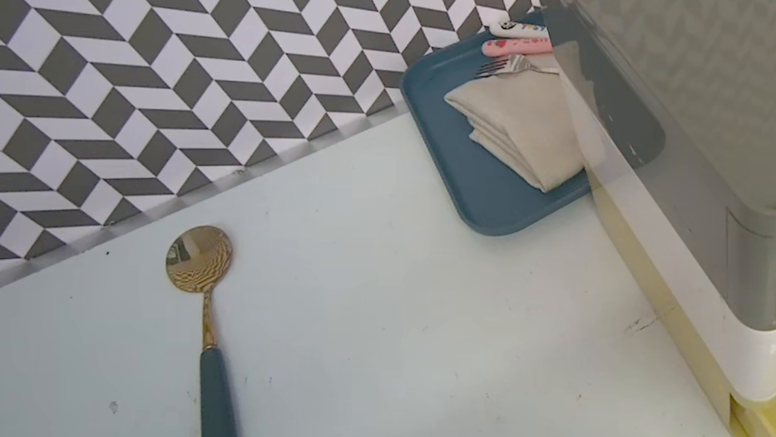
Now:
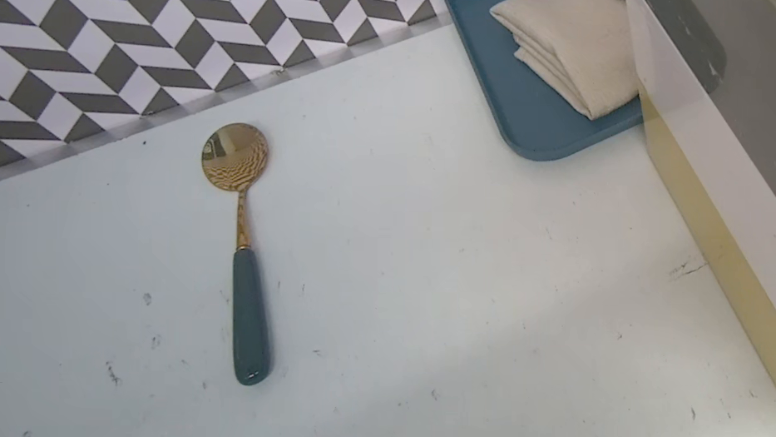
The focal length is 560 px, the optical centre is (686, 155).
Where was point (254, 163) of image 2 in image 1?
[218, 264]
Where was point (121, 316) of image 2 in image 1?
[86, 430]
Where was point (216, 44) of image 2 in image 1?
[178, 151]
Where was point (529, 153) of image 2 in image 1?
[486, 229]
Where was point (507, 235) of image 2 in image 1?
[469, 310]
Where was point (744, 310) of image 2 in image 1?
[693, 360]
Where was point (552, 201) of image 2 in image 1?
[511, 272]
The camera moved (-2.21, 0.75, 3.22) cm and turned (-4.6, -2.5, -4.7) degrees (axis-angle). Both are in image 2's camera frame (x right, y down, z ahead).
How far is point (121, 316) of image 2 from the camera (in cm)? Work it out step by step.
Same point in image 1: (86, 430)
Lens distortion: small, but non-square pixels can throw off triangulation
Depth ≈ 34.4 cm
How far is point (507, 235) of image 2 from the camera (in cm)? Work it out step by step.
Same point in image 1: (469, 310)
Lens distortion: small, but non-square pixels can throw off triangulation
Depth ≈ 36.7 cm
